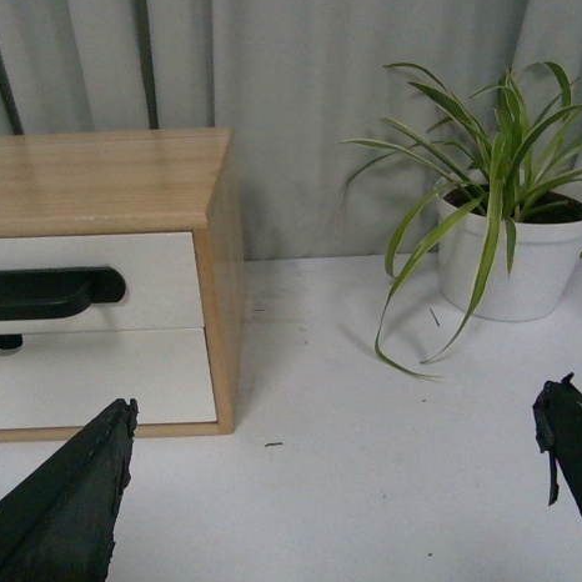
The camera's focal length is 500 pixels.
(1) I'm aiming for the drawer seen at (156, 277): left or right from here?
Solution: Left, I think.
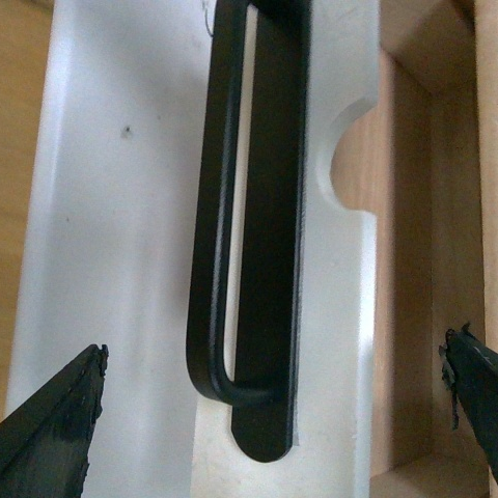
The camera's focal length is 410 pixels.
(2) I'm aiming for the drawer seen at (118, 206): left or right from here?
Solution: Left, I think.
